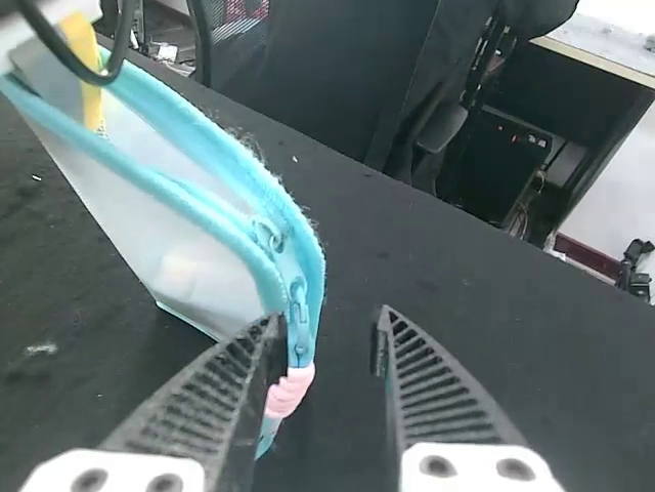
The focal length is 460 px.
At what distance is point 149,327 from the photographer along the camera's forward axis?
1.002 feet

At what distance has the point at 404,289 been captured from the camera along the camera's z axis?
36.9cm

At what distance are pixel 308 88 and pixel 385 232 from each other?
1.214ft

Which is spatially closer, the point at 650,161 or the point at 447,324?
the point at 447,324

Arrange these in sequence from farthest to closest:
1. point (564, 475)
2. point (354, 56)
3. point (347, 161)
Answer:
point (354, 56)
point (347, 161)
point (564, 475)

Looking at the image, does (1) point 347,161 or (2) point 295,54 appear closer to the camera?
(1) point 347,161

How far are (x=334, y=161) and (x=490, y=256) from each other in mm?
180

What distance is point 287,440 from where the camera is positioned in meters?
0.271

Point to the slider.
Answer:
(297, 299)

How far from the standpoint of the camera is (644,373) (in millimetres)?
346

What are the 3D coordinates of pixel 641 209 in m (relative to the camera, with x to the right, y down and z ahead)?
(0.895, -0.090, 1.304)

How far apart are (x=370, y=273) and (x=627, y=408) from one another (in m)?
0.203

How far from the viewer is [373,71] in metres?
0.641

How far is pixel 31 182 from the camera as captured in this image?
15.02 inches

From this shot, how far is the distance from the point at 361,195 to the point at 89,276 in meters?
0.244

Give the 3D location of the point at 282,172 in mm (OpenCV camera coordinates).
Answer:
(-38, -67, 451)

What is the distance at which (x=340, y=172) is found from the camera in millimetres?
467

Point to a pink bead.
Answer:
(289, 388)

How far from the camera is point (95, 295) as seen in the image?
0.316 metres
